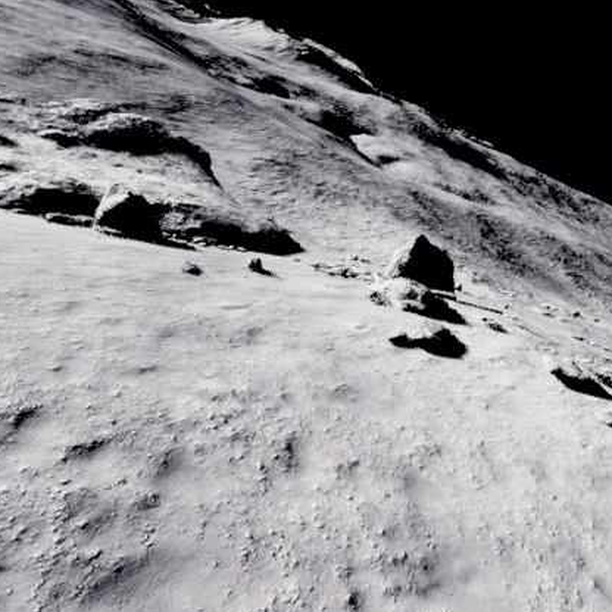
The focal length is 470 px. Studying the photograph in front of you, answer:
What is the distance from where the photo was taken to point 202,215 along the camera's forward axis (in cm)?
2730

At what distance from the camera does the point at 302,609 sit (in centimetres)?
561

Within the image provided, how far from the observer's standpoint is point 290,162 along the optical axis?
69524mm

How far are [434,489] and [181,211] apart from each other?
22.3m

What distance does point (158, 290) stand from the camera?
1268cm

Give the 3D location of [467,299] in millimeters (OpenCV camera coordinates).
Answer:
(9650, -406, 28341)

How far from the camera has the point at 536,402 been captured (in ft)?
39.1

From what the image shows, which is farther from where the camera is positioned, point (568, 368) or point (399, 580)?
point (568, 368)

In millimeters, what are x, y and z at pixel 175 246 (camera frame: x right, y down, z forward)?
(-5668, -2598, 20390)

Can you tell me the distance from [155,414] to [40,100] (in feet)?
182

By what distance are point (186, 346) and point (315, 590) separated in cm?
575

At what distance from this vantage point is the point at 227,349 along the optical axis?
1069cm

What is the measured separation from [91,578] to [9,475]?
5.79 feet

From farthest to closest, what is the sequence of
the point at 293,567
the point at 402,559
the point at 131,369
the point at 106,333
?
the point at 106,333
the point at 131,369
the point at 402,559
the point at 293,567

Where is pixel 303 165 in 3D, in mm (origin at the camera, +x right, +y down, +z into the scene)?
(-345, -21228, 70862)

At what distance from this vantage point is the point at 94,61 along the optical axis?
2865 inches

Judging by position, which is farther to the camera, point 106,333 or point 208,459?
point 106,333

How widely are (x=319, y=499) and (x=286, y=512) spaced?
66 cm

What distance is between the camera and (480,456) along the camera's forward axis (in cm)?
947

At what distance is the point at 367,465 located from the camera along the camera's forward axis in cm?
830

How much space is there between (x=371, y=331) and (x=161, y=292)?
19.9 feet

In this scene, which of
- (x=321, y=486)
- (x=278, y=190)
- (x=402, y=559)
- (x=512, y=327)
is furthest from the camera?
(x=278, y=190)

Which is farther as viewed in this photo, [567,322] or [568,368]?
[567,322]
